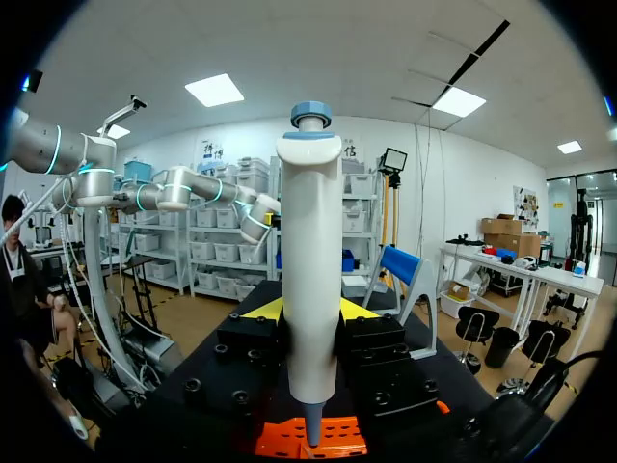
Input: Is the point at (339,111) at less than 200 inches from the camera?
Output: yes
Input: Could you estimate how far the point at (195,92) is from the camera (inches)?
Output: 69.3 inches
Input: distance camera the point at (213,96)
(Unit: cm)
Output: 196.5 centimeters
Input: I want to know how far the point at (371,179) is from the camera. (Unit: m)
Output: 2.153 meters
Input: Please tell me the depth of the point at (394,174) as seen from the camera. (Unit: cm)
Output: 211.7 centimeters
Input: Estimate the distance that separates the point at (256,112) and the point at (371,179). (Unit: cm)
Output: 192.0 centimeters
